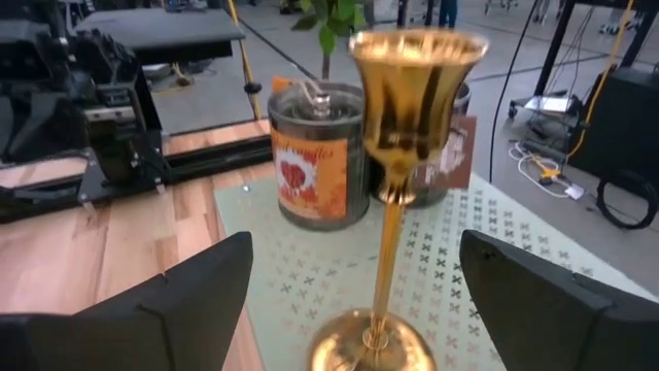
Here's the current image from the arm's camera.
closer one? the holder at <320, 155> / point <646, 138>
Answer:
holder at <320, 155>
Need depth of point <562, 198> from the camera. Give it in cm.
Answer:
177.0
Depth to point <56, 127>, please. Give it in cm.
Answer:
31.5
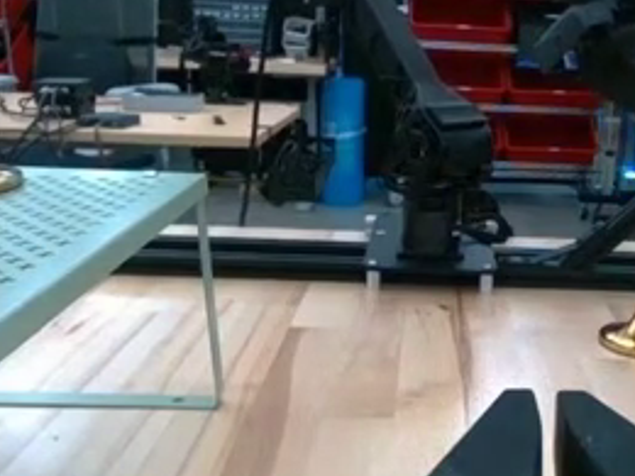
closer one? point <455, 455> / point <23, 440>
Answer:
point <455, 455>
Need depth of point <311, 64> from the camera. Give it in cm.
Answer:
302.3
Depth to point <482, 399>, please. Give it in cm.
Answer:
52.1
